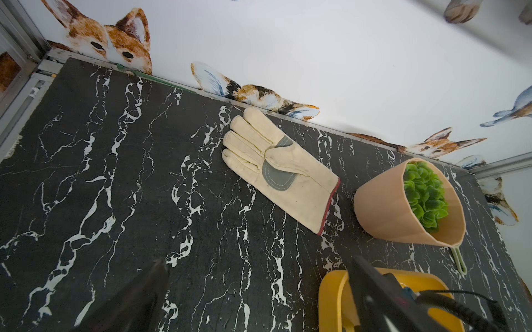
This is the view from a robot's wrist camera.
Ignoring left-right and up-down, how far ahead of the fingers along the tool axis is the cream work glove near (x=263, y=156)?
Around 26 cm forward.

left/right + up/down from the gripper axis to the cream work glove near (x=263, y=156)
Move the gripper 1 cm right and 6 cm down.

